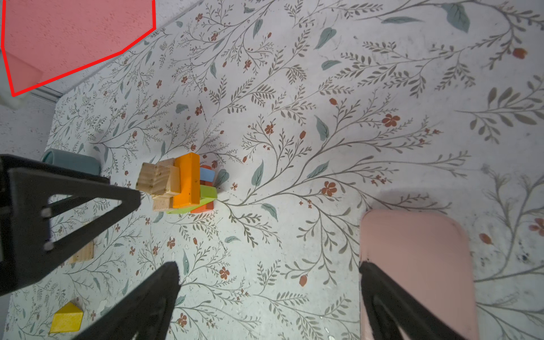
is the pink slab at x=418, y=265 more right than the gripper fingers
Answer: yes
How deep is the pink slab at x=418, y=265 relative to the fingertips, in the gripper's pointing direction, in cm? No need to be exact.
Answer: 3 centimeters
